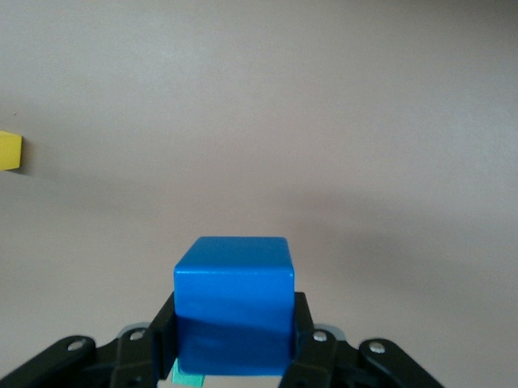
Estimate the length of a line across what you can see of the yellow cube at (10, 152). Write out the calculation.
True size ~ 5.0 cm
Opposite edges: (10, 133), (10, 168)
Size in pixels = 168 - 133 = 35 px
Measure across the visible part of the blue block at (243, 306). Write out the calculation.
True size ~ 5.1 cm
Opposite edges: (175, 306), (293, 306)
Size in pixels = 293 - 175 = 118 px
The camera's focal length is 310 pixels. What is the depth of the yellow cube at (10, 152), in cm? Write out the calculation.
Distance = focal length * true size / size in pixels = 310 * 5.0 / 35 = 44.3 cm
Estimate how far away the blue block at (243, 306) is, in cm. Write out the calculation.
Distance = focal length * true size / size in pixels = 310 * 5.1 / 118 = 13.4 cm
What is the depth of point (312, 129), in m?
0.43
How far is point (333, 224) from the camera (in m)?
0.45
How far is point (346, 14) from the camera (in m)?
0.40
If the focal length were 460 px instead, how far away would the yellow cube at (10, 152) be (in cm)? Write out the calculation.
Distance = focal length * true size / size in pixels = 460 * 5.0 / 35 = 65.7 cm
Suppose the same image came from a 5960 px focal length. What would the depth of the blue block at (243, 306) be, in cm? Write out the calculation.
Distance = focal length * true size / size in pixels = 5960 * 5.1 / 118 = 257.6 cm
